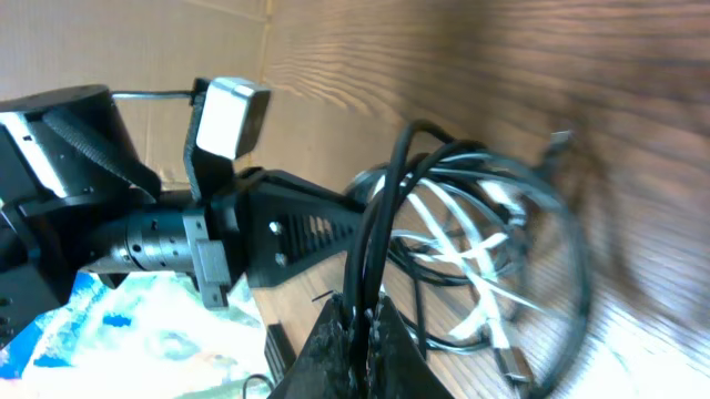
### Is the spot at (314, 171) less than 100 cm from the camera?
yes

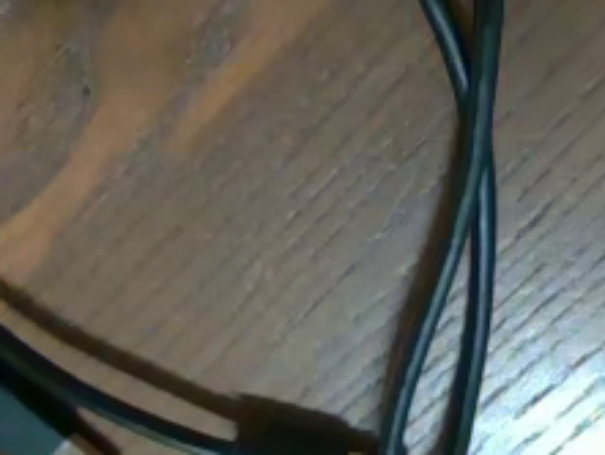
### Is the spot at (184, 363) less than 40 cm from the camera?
yes

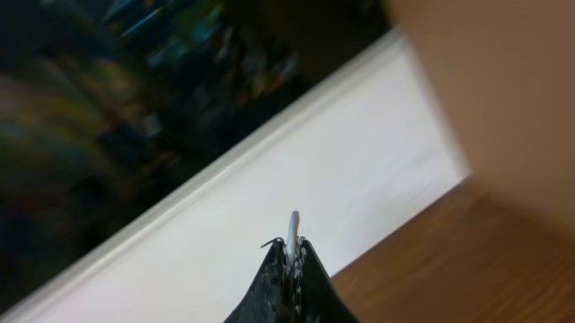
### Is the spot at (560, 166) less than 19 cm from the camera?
no

